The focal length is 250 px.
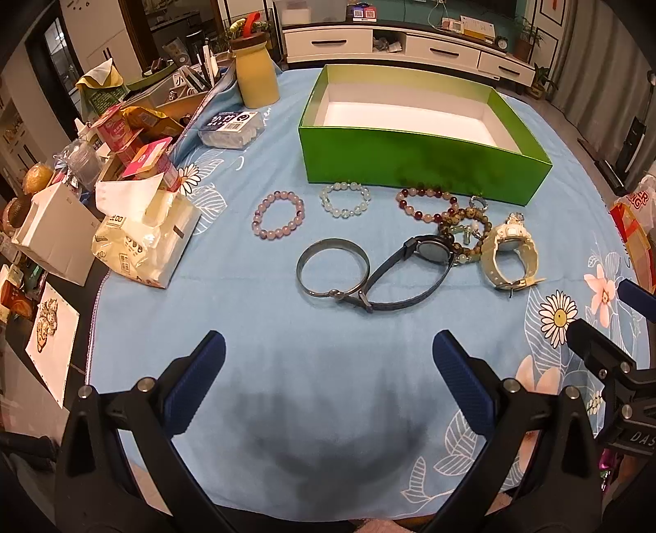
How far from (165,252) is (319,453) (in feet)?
0.721

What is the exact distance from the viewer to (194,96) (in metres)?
0.321

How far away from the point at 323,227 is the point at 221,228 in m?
0.107

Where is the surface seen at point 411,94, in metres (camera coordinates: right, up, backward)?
(0.132, 0.262, -0.321)

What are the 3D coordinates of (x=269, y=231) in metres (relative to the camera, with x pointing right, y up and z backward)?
(-0.055, 0.027, -0.233)

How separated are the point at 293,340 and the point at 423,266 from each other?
12.7 centimetres

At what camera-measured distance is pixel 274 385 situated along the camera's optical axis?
17.1cm

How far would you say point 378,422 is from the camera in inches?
6.01

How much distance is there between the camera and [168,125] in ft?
1.047

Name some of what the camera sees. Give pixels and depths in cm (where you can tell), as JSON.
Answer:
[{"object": "blue floral tablecloth", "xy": [328, 390], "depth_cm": 16.8}, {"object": "torn tissue pack", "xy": [144, 242], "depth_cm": 18.7}, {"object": "open green cardboard box", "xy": [414, 160], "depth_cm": 22.1}, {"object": "grey metal bangle", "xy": [332, 267]}, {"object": "dark strap watch", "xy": [414, 267], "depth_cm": 21.2}]

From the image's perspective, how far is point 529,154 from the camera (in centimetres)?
21.3

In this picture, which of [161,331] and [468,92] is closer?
[161,331]

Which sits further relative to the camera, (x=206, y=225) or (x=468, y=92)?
(x=468, y=92)

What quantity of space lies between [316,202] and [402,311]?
137 millimetres

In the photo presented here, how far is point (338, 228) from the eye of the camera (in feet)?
0.776

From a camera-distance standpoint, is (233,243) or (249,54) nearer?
(233,243)

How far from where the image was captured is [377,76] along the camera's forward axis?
0.304m

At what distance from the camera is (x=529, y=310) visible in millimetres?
180
